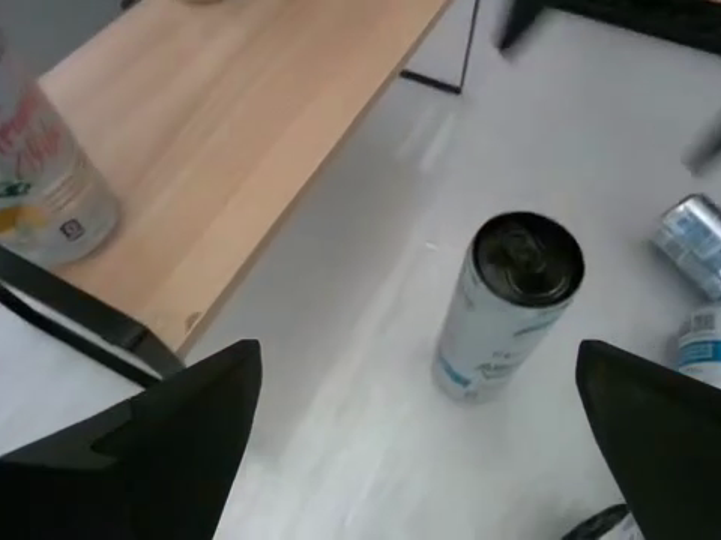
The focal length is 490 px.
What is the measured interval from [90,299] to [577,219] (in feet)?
1.27

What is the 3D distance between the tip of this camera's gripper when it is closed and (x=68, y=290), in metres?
0.16

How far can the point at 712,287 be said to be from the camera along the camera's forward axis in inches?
14.55

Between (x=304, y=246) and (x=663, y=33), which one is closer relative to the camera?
(x=304, y=246)

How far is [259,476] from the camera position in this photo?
32.6cm

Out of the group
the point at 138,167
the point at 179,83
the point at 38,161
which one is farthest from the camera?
the point at 179,83

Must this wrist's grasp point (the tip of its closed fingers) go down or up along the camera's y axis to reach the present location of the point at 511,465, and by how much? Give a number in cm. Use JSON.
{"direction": "down", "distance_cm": 11.4}

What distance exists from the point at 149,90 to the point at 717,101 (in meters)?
0.56

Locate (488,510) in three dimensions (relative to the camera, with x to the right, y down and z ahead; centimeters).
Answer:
(8.4, 15.8, 31.2)

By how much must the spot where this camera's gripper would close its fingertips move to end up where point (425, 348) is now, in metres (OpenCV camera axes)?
(0.038, 0.040, 0.262)

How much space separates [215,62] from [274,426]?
24.9 cm

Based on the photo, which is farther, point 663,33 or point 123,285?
point 663,33

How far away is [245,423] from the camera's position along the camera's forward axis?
0.317 feet

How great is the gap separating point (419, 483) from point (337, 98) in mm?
255

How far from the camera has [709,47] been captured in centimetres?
54.4

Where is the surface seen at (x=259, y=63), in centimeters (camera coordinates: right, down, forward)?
(-6.5, -13.3, 31.5)

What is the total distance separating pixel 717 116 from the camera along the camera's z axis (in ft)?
1.63

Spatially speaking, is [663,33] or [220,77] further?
[663,33]

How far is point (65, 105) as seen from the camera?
11.67 inches

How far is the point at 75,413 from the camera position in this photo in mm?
348

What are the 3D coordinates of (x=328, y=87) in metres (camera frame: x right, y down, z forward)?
(-0.020, -0.113, 0.302)

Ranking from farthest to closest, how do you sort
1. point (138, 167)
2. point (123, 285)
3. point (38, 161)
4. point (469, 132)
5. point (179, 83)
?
point (469, 132) → point (179, 83) → point (138, 167) → point (123, 285) → point (38, 161)

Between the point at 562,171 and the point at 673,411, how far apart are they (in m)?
0.43

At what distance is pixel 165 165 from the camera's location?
0.27 m

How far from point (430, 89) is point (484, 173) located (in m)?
0.12

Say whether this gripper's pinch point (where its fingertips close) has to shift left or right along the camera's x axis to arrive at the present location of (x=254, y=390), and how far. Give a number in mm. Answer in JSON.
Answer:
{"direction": "left", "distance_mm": 35}

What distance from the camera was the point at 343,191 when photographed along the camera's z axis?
0.45m
